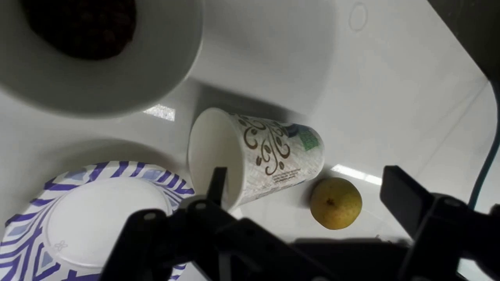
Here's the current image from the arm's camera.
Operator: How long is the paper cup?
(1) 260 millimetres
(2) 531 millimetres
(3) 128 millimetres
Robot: 3
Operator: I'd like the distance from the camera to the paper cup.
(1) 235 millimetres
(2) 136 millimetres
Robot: 1
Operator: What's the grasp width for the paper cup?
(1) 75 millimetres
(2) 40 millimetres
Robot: 1
